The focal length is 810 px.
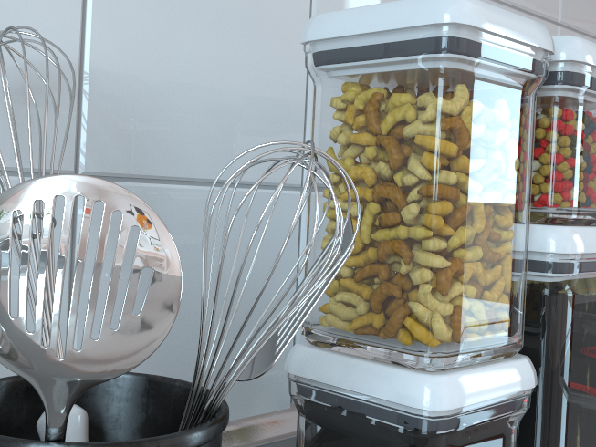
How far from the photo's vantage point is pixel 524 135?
0.39 m

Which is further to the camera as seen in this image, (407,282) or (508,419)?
(508,419)

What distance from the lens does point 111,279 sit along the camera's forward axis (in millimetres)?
206

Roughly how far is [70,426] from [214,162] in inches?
10.3

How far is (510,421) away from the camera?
394 millimetres

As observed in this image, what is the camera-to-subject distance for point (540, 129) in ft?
1.41

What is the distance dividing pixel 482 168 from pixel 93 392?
0.19 m

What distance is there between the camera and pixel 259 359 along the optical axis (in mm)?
277

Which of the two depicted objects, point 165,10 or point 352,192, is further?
point 165,10

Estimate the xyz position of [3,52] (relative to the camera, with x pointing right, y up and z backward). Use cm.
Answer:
(-15, 9, -42)

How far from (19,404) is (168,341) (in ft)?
0.67

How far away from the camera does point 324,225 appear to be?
39 centimetres

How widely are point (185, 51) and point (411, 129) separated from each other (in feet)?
0.66

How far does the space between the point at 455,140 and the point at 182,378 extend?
257mm

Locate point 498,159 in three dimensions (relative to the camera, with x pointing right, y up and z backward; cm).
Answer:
(9, 3, -38)

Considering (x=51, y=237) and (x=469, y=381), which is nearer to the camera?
(x=51, y=237)

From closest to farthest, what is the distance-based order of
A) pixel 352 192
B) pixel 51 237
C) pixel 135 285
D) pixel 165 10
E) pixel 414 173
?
pixel 135 285
pixel 51 237
pixel 414 173
pixel 352 192
pixel 165 10

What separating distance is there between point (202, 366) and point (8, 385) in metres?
0.09

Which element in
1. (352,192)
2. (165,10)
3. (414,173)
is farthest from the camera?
(165,10)

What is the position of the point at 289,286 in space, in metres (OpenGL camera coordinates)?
(0.00, -0.02, -0.23)

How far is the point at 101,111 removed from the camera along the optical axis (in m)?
0.46

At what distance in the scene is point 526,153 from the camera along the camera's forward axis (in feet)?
1.29

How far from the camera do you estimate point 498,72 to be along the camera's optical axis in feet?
1.21
